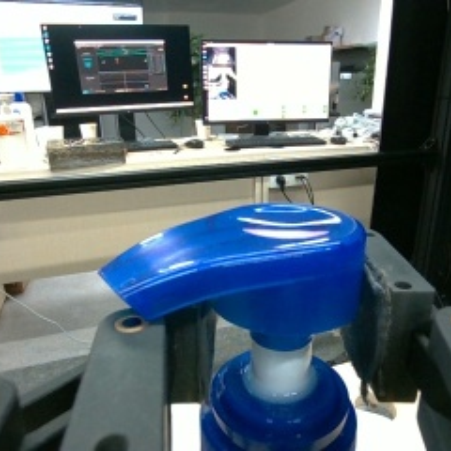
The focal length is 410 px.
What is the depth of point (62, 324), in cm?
183.3
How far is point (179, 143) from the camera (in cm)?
185.6
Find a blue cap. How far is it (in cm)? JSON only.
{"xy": [265, 258], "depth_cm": 7.4}
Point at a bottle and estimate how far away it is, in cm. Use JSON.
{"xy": [8, 126], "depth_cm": 132.5}
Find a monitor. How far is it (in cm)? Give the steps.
Location: (119, 64)
Edge pixels: (47, 69), (190, 69)
Span in the image = 190 - 47 = 143 px
True span ~ 59.6 cm
Distance = focal length * true span / span in the image = 410 * 59.6 / 143 = 170.9 cm
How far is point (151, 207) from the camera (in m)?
1.585
